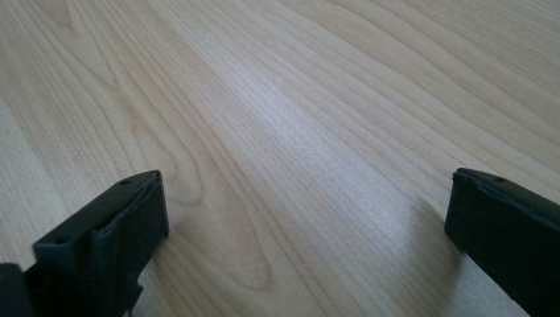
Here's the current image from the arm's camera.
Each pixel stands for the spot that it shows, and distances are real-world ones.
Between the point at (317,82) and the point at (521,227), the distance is 8.6 cm.
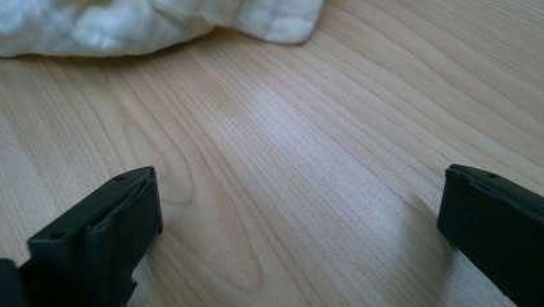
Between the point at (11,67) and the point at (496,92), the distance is 21.3 cm.
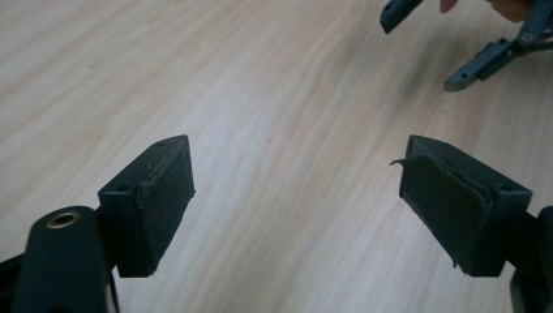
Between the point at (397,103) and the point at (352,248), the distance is 14.2 cm.
